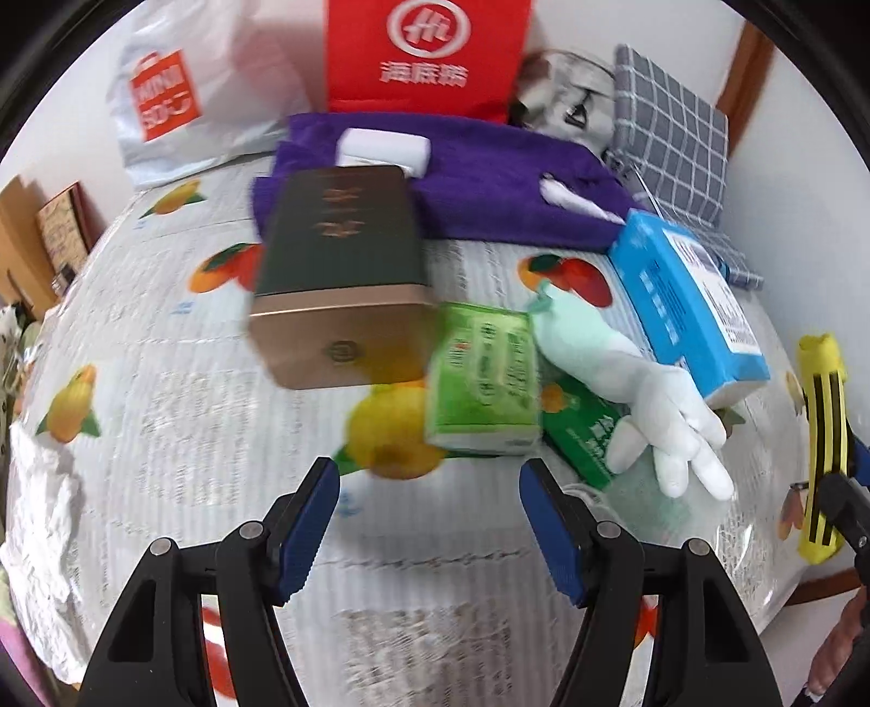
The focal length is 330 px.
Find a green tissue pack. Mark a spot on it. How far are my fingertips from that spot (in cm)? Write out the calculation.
Where the fingertips would meet: pixel (429, 464), depth ≈ 13.1 cm
Green tissue pack: pixel (484, 394), depth ≈ 14.6 cm
Ahead = object depth - fingertip depth = 14.6 - 13.1 = 1.5 cm
Right of the fingertips ≈ 2.5 cm
Down from the fingertips ≈ -2.8 cm
Distance = √(ahead² + right² + down²) = √(1.5² + 2.5² + (-2.8)²) = 4.0 cm
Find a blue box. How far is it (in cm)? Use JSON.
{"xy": [693, 320], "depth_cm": 16.5}
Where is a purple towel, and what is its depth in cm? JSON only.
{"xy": [463, 180], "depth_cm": 27.8}
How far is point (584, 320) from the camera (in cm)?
17.8
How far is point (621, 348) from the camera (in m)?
0.172
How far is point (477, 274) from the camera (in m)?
0.221
